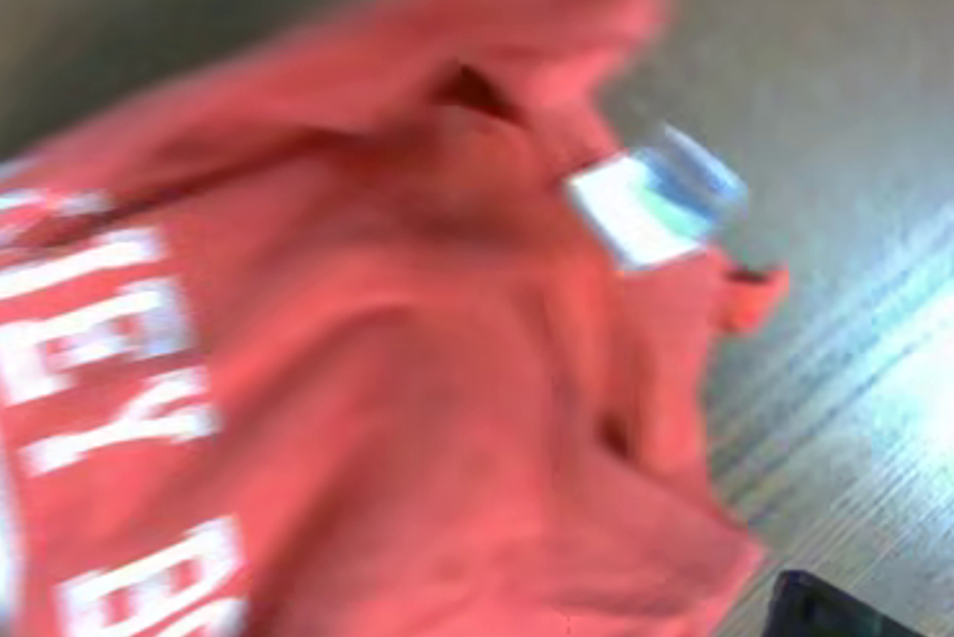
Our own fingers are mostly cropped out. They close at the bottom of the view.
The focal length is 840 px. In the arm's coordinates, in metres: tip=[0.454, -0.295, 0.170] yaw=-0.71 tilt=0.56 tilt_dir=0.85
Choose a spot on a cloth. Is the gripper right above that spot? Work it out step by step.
Cloth: at (351, 545)
Spot straight below the gripper: (370, 504)
Error right in the image ≈ -0.005 m
Error up in the image ≈ -0.010 m
Image right, in the arm's axes = (cos(yaw), sin(yaw)) = (cos(-0.71), sin(-0.71)) = (0.758, -0.652)
Image up, in the arm's axes = (-sin(yaw), cos(yaw)) = (0.652, 0.758)
Move = error right × image right + error up × image up = -0.005 × (0.758, -0.652) + (-0.010) × (0.652, 0.758) = (-0.010, -0.004) m
Goal = tip + move = (0.454, -0.295) + (-0.010, -0.004) = (0.444, -0.299) m
Distance to move = √((-0.010)² + (-0.004)²) = 0.011 m
Lined up (within 0.02 m)? 0.011 < 0.02, so yes
